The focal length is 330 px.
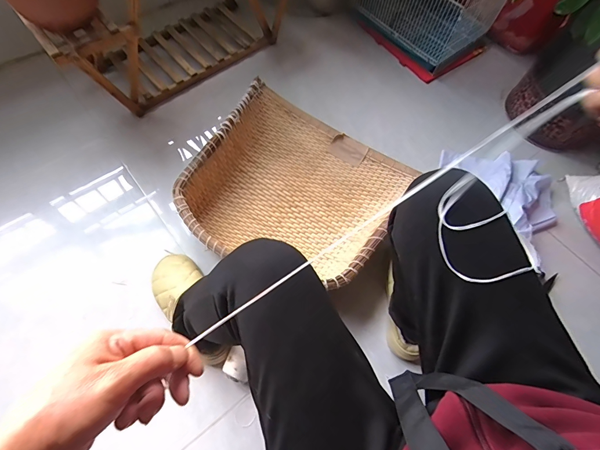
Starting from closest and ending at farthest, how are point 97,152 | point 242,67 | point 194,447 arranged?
1. point 194,447
2. point 97,152
3. point 242,67

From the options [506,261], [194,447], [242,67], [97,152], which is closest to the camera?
[506,261]

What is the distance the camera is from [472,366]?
1.279 ft

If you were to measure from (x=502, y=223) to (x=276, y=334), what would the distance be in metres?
0.309

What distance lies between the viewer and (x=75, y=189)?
918mm

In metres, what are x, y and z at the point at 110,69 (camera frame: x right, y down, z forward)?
(-0.633, -0.519, 1.113)

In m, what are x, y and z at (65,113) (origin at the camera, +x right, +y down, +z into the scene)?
(-0.748, -0.357, 1.065)

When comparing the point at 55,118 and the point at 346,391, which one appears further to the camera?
the point at 55,118

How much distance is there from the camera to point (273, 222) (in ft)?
2.939

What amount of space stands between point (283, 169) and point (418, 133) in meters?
0.508

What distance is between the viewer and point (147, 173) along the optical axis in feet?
3.533

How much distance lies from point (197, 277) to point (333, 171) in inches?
19.18

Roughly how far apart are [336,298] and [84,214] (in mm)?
695

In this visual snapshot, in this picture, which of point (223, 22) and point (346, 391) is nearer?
point (346, 391)

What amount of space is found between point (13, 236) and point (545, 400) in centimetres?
109.9

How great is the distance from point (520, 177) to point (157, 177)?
44.51 inches

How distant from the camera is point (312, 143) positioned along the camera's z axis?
3.301 feet

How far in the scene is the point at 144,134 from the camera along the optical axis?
3.472 ft

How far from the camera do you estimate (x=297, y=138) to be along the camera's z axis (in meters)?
1.010

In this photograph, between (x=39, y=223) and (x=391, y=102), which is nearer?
(x=39, y=223)

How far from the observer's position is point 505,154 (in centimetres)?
101.5

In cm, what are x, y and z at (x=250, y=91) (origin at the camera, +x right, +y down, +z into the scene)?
(-14.3, -38.9, 96.9)

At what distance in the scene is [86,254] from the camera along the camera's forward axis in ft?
2.774
